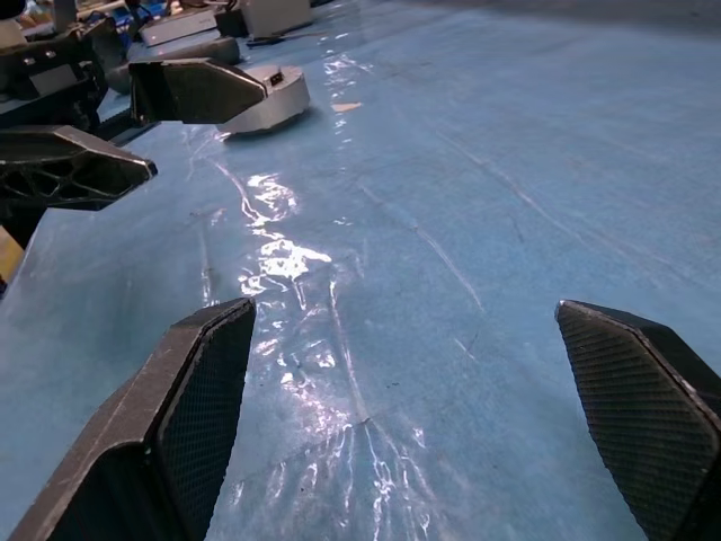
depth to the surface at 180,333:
7.8 cm
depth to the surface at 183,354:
7.2 cm
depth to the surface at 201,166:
35.7 cm
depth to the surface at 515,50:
40.0 cm
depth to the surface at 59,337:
22.5 cm
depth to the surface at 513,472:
12.3 cm
